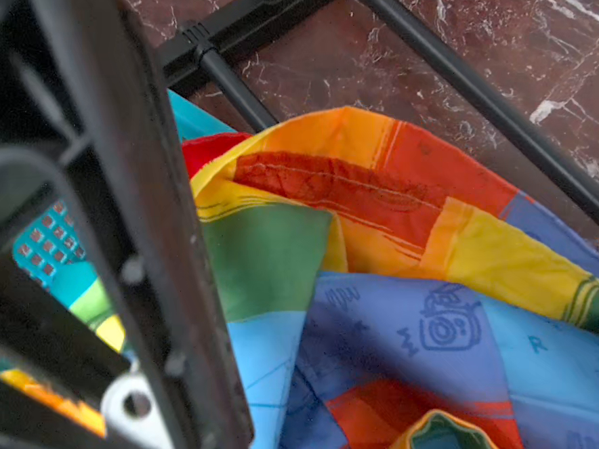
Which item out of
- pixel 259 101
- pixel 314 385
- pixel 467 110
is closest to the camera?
pixel 314 385

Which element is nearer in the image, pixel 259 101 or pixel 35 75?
pixel 35 75

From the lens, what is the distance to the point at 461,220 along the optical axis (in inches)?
8.82

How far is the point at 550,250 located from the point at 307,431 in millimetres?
123

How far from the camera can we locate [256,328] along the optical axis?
0.171 meters

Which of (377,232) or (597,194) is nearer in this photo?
(377,232)

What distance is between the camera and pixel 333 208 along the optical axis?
0.237 metres

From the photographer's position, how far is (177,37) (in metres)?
0.378

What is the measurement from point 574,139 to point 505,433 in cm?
34.5

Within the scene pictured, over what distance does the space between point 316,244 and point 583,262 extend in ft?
0.353

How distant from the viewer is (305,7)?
0.440m

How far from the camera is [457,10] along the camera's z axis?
0.480m

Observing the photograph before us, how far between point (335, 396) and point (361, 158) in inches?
3.93

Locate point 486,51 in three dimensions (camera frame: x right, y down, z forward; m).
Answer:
(0.165, -0.149, 0.466)

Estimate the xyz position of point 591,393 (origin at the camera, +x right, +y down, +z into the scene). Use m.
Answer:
(0.090, 0.051, 0.165)

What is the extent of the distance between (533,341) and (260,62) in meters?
0.333

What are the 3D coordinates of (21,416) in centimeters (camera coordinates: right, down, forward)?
(-4.3, 2.7, 6.2)

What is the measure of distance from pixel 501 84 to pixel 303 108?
180 millimetres

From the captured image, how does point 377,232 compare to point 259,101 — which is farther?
point 259,101

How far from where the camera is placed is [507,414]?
0.167 meters

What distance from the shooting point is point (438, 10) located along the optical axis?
1.566 ft

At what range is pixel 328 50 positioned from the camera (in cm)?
44.4

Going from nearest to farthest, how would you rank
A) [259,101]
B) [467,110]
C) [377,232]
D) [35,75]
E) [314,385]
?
1. [35,75]
2. [314,385]
3. [377,232]
4. [259,101]
5. [467,110]
